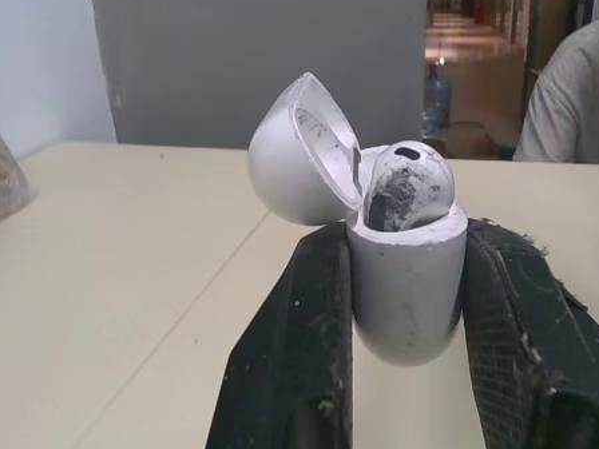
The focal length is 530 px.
Prompt: If I want to set a napkin beside the white earbud at pixel <411, 194> on the side facing the lid, which side of the white earbud at pixel <411, 194> is that in the image, left or right?
Response: Left.

Prompt: In the camera's view, which way would the white earbud at pixel <411, 194> need to slide to line up with the lid: right or left?
Response: Left.

